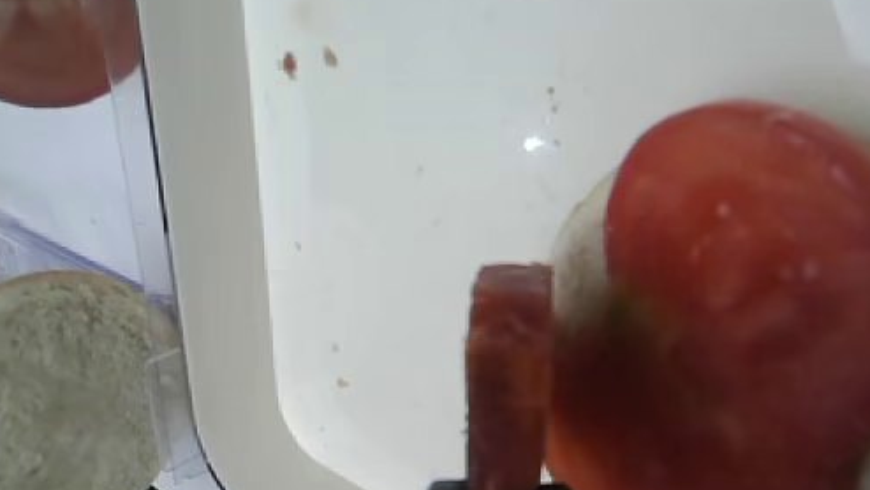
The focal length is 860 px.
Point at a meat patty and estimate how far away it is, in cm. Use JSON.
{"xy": [511, 395], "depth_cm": 11.2}
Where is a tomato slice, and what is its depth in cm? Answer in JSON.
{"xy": [754, 349], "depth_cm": 13.4}
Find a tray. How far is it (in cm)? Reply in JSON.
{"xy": [448, 148], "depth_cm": 19.0}
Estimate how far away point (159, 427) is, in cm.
26.0
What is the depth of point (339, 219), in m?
0.221
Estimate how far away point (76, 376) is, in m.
0.262
